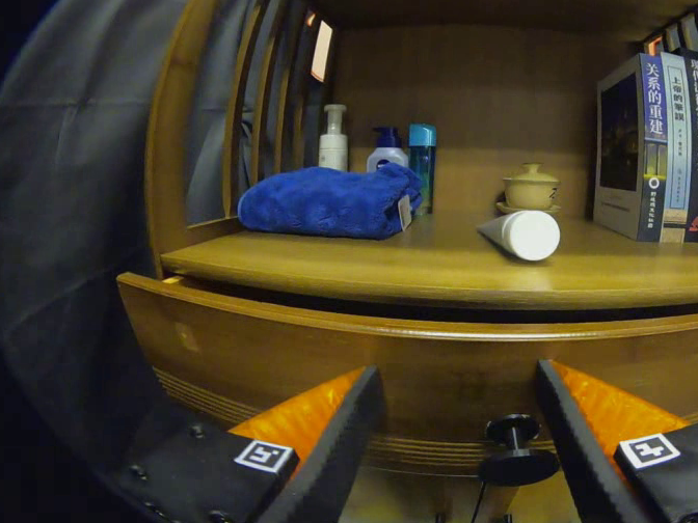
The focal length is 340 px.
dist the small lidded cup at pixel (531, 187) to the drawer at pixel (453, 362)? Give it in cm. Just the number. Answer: 34.3
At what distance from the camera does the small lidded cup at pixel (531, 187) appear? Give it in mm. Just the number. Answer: 381
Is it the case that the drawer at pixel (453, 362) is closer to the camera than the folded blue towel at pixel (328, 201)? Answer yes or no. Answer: Yes.
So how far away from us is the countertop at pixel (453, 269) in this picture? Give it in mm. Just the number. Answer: 226
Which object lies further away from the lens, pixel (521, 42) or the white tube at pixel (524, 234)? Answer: pixel (521, 42)
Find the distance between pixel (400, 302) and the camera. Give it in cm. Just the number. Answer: 20.4
